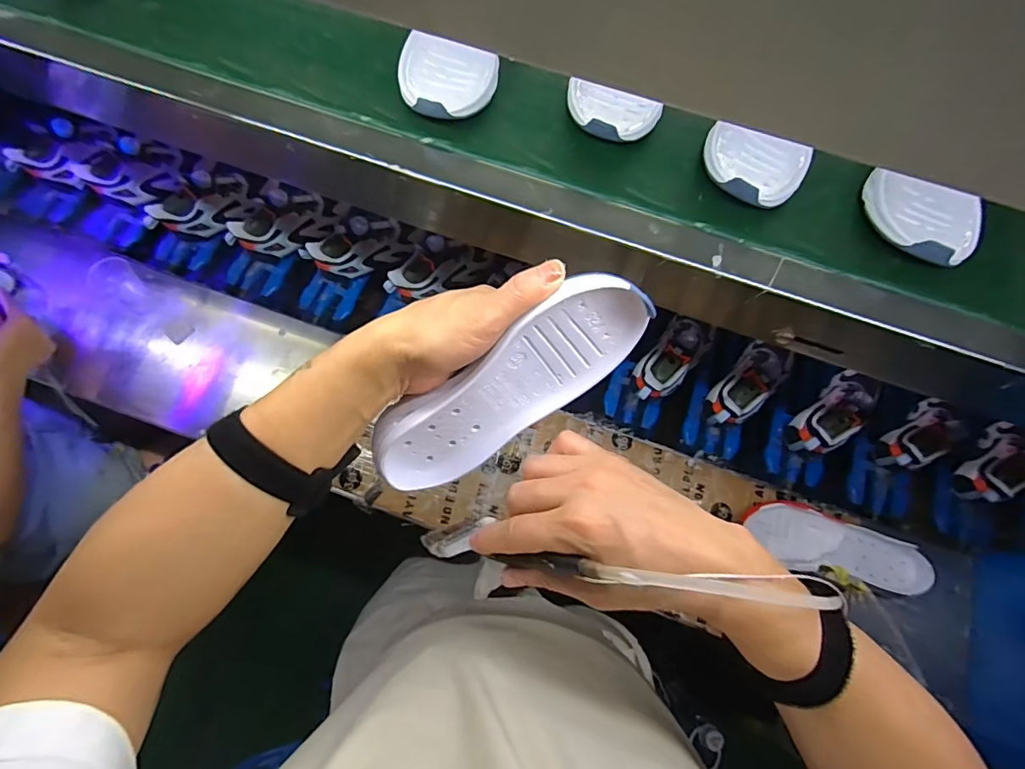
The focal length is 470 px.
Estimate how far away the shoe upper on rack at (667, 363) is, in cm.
75.4
